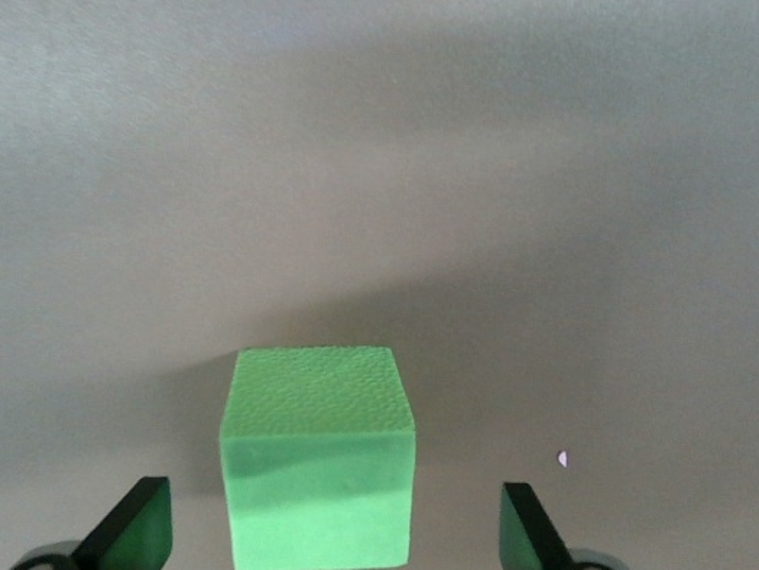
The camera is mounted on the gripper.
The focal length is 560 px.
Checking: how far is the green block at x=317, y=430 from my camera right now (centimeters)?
About 17.4 cm.
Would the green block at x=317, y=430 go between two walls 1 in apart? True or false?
False.
